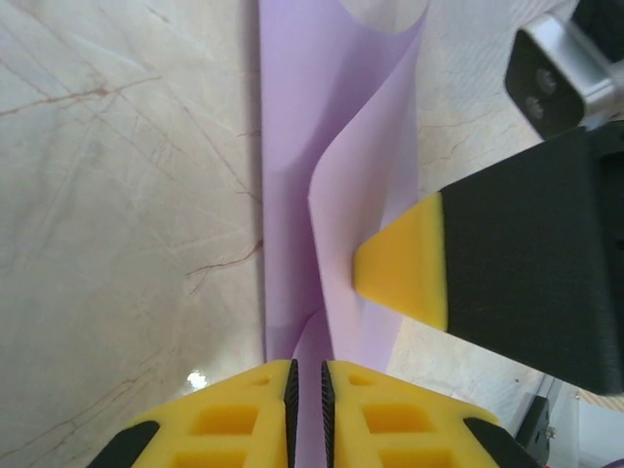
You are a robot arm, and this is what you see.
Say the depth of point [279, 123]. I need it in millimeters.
113
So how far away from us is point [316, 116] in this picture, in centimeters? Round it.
12
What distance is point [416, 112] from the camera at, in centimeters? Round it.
17
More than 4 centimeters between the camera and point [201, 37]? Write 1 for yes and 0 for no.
1
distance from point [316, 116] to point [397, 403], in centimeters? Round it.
9
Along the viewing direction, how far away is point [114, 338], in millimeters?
83
